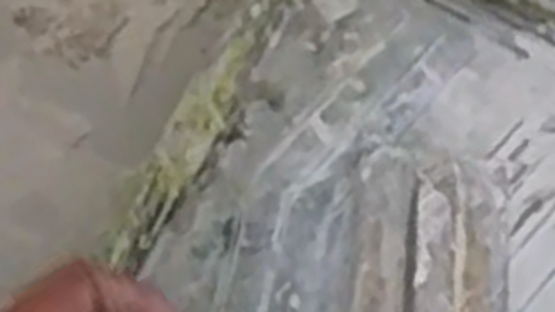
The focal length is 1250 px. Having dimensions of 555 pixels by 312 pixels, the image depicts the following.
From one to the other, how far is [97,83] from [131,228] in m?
0.131

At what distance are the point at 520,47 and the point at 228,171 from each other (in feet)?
0.517

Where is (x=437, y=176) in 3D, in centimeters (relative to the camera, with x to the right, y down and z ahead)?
(7.2, 0.9, 56.1)

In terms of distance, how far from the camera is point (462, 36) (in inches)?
24.31

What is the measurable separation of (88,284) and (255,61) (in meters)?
0.205

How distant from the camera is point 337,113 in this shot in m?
0.603

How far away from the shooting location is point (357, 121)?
23.70 inches

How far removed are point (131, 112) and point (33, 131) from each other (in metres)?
0.053

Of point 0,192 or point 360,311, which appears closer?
point 360,311

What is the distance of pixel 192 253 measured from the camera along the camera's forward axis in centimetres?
57.9

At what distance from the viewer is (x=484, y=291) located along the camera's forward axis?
56.5 cm

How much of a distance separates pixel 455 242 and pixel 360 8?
0.135 m

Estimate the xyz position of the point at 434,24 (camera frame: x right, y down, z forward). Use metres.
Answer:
(0.078, -0.065, 0.620)

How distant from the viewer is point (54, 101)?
26.00 inches

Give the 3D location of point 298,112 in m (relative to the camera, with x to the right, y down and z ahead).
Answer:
(0.010, -0.021, 0.602)

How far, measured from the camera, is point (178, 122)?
0.565m

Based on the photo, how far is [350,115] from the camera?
0.603 m

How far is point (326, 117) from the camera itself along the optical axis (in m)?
0.601

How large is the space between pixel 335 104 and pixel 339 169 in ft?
0.108

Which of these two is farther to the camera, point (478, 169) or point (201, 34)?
point (201, 34)
